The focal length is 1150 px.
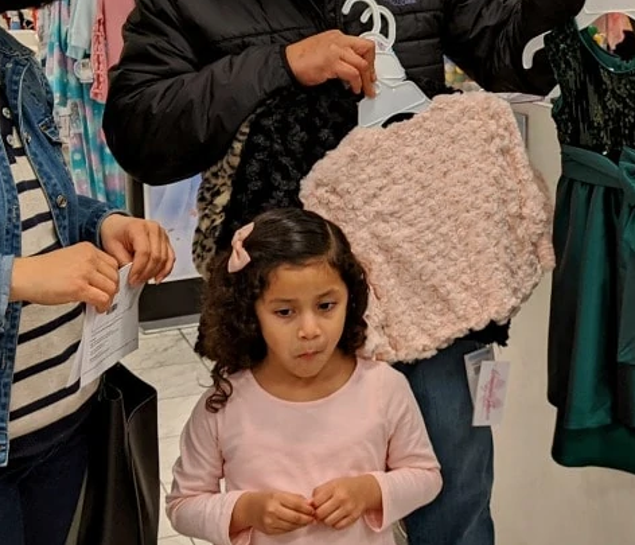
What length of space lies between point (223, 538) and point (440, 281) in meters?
0.51

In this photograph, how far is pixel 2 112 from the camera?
1500 mm

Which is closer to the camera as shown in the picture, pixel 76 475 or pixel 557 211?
pixel 76 475

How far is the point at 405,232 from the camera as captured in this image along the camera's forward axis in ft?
5.89

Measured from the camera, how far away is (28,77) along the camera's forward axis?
1.56 m

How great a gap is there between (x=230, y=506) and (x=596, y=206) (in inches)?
29.8

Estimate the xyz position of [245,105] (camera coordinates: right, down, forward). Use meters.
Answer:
(-0.10, -0.24, 1.65)

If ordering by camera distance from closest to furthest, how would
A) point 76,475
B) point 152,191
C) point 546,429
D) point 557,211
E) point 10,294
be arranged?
point 10,294 < point 76,475 < point 557,211 < point 546,429 < point 152,191

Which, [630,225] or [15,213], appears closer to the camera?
[15,213]

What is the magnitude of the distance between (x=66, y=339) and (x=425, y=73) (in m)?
0.73

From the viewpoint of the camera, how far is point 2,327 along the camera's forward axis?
1.36 meters

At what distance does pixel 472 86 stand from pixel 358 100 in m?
1.44

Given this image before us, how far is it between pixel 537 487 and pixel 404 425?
84 centimetres

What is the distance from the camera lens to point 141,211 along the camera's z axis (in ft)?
14.9

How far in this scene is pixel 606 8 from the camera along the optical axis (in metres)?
1.75

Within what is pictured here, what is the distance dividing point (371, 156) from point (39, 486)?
68 centimetres

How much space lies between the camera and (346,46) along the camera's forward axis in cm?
161

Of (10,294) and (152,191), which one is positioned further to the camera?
(152,191)

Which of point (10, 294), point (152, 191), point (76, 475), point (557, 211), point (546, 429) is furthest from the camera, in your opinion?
point (152, 191)

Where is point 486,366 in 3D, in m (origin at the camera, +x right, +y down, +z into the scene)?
(0.28, 0.15, 1.89)

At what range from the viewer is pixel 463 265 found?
183 centimetres

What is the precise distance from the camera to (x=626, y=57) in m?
2.12

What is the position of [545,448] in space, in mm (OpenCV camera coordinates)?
(487, 376, 2466)
